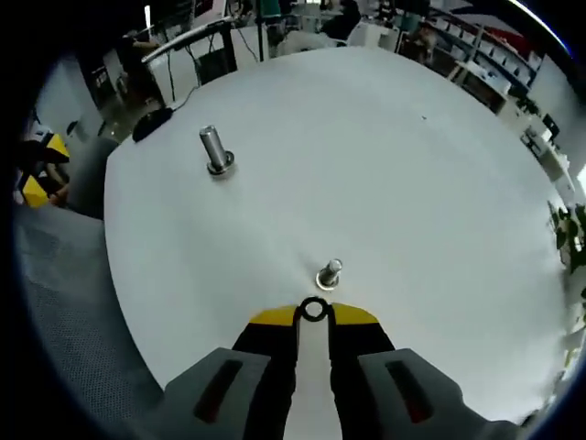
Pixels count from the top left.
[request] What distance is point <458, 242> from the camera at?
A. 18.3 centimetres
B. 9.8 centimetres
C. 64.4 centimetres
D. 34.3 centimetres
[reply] A.
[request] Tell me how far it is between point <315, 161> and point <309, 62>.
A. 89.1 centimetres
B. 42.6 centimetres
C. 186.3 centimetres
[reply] B.
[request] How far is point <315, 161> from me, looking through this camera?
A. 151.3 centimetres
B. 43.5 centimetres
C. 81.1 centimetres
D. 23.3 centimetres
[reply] D.
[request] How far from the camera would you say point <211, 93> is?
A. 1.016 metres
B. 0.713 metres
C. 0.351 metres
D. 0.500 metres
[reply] C.
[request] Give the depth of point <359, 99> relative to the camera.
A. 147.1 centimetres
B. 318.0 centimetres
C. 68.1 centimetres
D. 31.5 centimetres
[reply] D.
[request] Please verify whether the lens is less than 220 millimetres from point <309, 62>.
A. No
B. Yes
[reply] A.
